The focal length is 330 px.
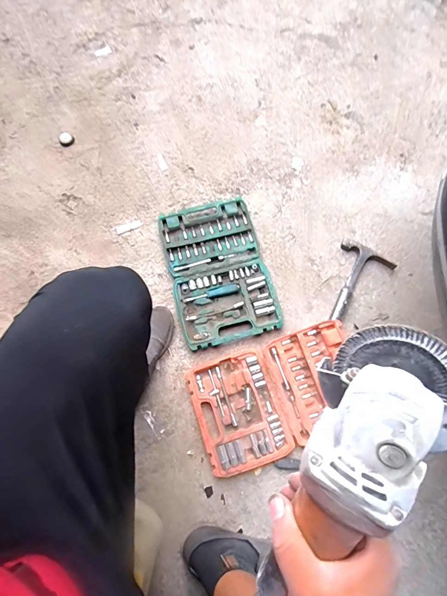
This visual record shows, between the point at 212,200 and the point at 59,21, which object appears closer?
the point at 212,200

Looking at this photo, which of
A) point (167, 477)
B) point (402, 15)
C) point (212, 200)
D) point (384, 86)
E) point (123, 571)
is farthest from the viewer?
point (402, 15)

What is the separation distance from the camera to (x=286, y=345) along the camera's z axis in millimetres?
803

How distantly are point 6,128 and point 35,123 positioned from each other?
8.7 centimetres

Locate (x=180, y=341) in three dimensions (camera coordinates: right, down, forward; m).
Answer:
(-0.110, 0.110, 0.845)

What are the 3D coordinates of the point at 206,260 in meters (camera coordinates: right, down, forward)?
(-0.045, -0.100, 0.888)

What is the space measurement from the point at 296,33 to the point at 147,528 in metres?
1.555

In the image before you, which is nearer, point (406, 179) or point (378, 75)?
point (406, 179)

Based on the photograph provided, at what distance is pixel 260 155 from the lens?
1029mm

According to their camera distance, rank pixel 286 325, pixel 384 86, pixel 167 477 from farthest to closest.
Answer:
pixel 384 86, pixel 286 325, pixel 167 477

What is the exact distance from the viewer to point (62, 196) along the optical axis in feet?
3.221

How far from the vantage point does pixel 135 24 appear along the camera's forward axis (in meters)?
1.234

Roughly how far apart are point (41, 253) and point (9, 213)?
16.7cm

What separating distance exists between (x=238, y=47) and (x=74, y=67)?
0.575 metres

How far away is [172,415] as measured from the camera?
0.792 m

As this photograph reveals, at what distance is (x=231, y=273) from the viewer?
2.856 feet

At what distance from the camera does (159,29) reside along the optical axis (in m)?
1.229

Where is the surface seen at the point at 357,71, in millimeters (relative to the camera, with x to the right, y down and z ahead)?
(461, -777, 1144)

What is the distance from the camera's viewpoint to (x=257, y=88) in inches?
44.06

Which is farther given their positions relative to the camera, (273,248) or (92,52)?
(92,52)

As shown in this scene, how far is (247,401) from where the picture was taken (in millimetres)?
788

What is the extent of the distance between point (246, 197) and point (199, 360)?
494 mm

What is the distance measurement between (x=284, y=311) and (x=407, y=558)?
23.31 inches
